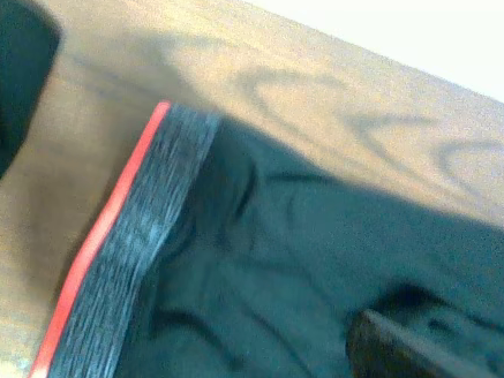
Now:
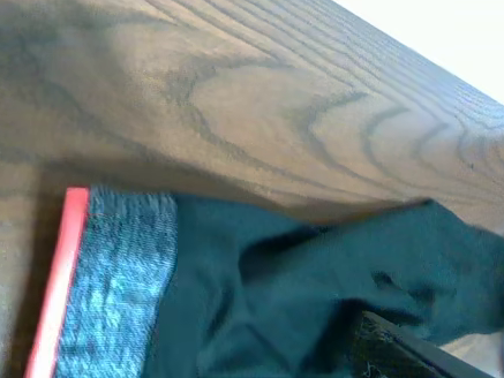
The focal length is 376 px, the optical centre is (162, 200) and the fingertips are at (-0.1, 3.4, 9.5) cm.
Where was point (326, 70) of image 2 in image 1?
[387, 96]
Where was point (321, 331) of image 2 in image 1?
[368, 301]
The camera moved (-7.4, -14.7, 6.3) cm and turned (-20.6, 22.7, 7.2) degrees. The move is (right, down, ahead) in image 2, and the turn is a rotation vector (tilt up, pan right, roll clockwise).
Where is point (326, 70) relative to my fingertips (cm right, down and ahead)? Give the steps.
In image 1: (387, 96)
Lens distortion: small
Without the rotation = (387, 96) rotated by (20.6, -22.7, -7.2) degrees = (214, -66)
Parallax in y = -66 - 70 = -136 px
Pixels from centre = -66 - 200 = -266 px
Depth = (focal length * move down - pixels from centre * move ahead) / parallax = (376 * (-14.7) - (-266) * 6.3) / (-136) = (-5527.2 - (-1675.8)) / (-136) = -3851.4 / (-136) = 28.3 cm
Right of the camera: about 12.5 cm
Down from the camera: about -9.8 cm
From the fingertips = (right, down, depth) - fingertips = (12.5, -9.8, 28.3) - (-0.1, 3.4, 9.5) = (12.6, -13.2, 18.8) cm
Would closing now pinch that exact spot? no
